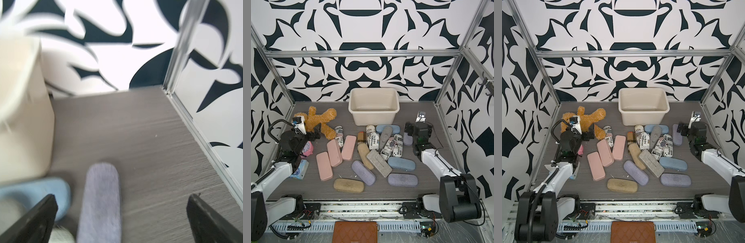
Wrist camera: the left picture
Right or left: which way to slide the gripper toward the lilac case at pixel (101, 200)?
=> left
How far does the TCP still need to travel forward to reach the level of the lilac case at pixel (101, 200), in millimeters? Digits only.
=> 80
